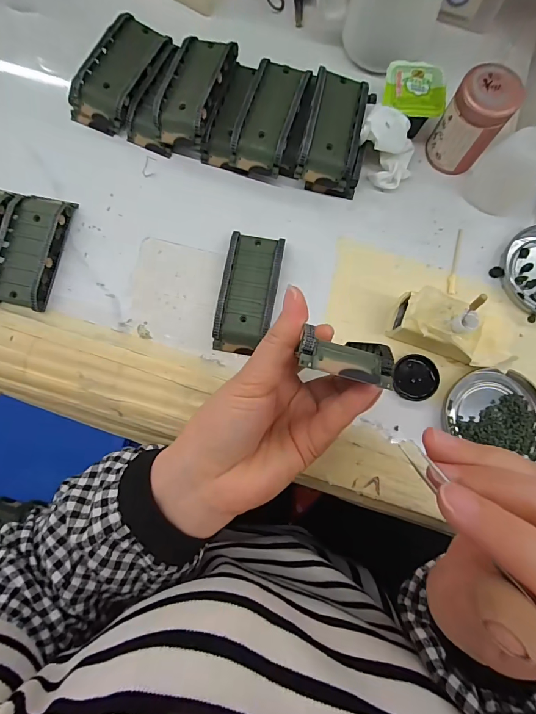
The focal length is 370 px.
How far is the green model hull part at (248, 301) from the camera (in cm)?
29.6
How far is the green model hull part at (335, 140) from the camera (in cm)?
30.8
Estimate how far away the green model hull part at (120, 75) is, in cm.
31.9
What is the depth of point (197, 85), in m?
0.297
